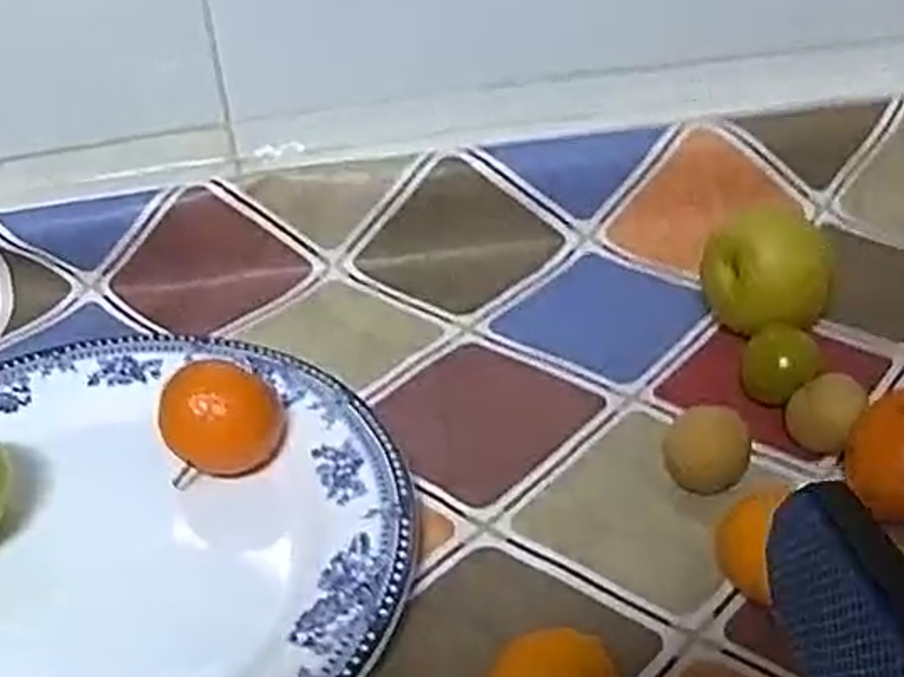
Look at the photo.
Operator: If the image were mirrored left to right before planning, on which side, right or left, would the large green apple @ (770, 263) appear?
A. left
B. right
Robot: A. left
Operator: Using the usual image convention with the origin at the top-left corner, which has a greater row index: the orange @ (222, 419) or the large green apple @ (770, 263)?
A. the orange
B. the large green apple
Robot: A. the orange
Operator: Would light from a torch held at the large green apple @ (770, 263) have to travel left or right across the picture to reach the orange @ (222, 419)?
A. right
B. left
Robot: B. left
